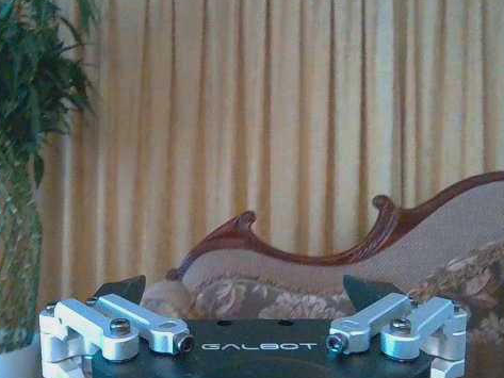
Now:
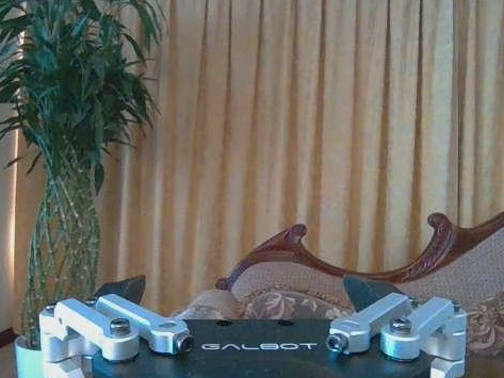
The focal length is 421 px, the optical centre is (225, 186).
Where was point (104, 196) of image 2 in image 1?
[45, 189]
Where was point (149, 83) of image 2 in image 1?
[89, 69]
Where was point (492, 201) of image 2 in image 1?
[432, 181]
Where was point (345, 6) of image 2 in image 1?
out of view
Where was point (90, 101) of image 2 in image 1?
[23, 89]
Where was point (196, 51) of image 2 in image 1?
[139, 35]
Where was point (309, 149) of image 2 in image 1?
[257, 135]
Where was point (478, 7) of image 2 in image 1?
out of view
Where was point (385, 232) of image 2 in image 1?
[333, 215]
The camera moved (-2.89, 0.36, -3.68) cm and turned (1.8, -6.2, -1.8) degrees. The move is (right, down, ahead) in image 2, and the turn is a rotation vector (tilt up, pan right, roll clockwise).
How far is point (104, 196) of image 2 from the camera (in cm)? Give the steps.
In image 1: (45, 189)
Lens distortion: small
Corrected for the turn = (45, 189) rotated by (-1.8, 6.2, 1.8) degrees = (96, 197)
Parallax in x = 96 - 104 = -8 px, too small to triangulate
Depth by eye ≈ 249.5 cm
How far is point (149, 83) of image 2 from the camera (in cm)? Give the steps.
In image 1: (89, 69)
Lens distortion: small
Corrected for the turn = (89, 69) rotated by (-1.8, 6.2, 1.8) degrees = (142, 83)
Parallax in x = 142 - 149 = -7 px, too small to triangulate
Depth by eye ≈ 245.4 cm
